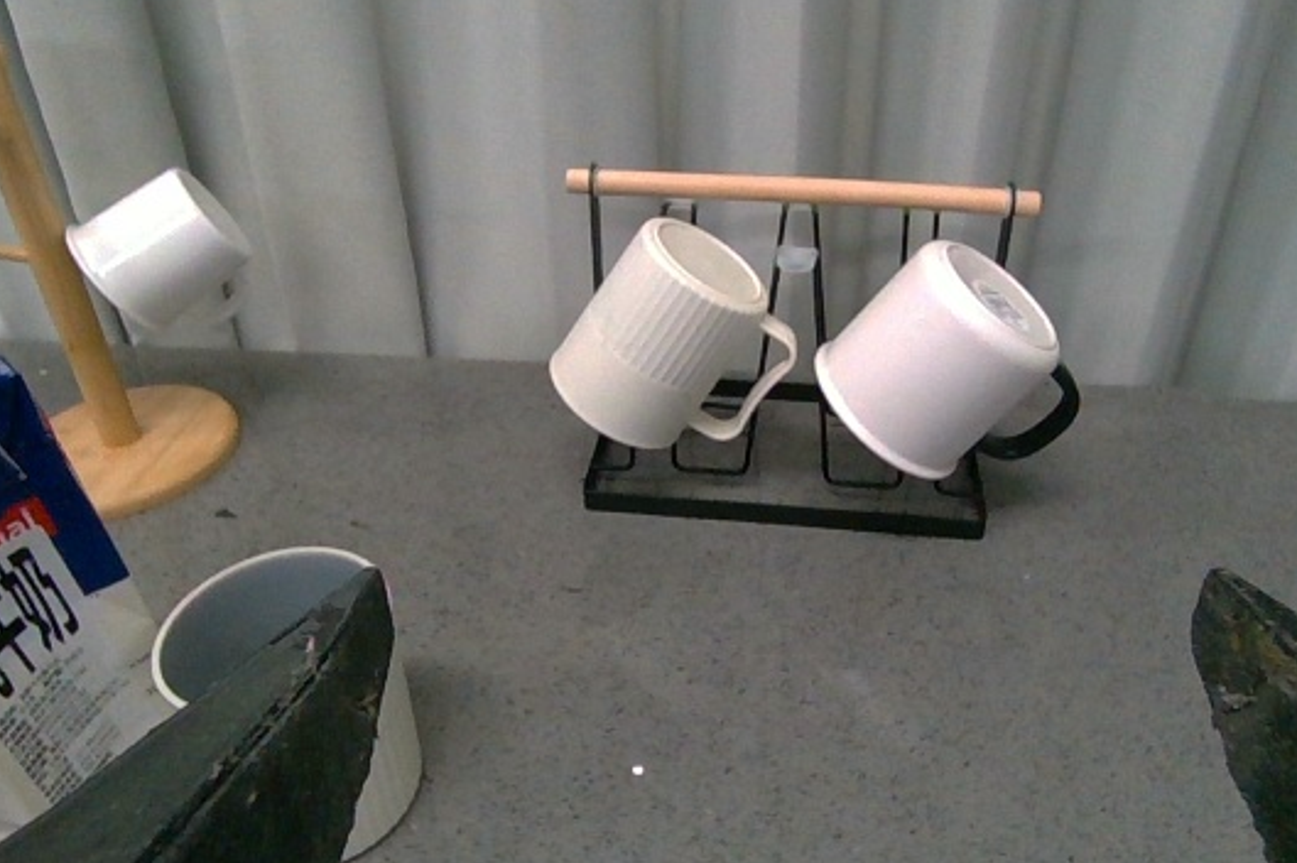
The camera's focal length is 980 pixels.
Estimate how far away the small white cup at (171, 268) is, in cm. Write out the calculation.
Actual span ≈ 8.8 cm
Endpoints: (129, 195), (204, 324)
Span in pixels = sqrt((204 - 129)^2 + (324 - 195)^2) = 149 px
Distance = focal length * actual span / span in pixels = 980 * 8.8 / 149 = 57.9 cm
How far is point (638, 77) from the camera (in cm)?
60.8
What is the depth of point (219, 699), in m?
0.077
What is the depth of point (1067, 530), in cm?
54.4
